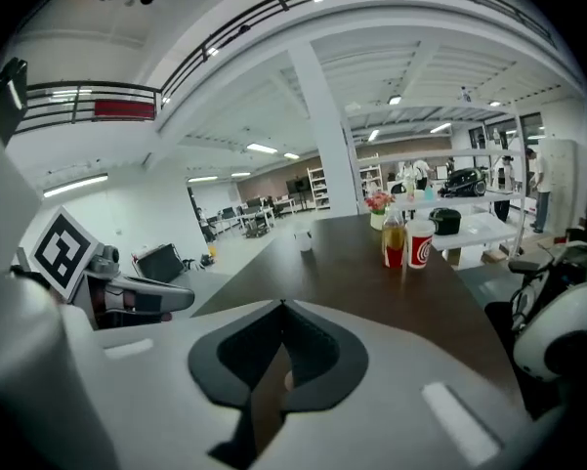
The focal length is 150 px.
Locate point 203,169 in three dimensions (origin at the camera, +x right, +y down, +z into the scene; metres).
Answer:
(-2.908, -2.138, 4.081)

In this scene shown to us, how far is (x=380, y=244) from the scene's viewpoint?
0.559 metres

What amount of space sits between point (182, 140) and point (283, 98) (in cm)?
188.0

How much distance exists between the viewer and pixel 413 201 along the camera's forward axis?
3.400 feet

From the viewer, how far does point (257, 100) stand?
1718 millimetres

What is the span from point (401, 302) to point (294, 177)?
5.501 m

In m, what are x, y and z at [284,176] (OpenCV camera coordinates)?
(-0.315, -2.182, 5.247)

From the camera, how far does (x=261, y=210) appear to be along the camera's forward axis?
15.600 ft

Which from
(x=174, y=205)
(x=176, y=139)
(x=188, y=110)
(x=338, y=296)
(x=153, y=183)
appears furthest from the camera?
(x=174, y=205)

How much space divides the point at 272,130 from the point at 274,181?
2.290 meters

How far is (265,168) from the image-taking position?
200.68 inches

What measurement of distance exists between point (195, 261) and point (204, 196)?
2841mm

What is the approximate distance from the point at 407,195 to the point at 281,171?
4.798 metres

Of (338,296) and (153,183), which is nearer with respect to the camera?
(338,296)

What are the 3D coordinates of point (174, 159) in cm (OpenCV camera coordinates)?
(-285.4, -182.0, 269.7)

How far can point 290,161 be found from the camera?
5.072 meters

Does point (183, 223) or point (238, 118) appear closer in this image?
point (238, 118)

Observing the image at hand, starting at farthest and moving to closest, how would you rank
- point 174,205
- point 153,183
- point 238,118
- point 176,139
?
1. point 174,205
2. point 153,183
3. point 238,118
4. point 176,139

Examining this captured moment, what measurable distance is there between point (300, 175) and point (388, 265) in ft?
17.617

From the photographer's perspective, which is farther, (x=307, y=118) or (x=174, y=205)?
(x=174, y=205)

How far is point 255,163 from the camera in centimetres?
479.1

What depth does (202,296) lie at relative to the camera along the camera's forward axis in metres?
1.769

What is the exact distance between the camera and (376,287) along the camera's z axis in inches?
14.30
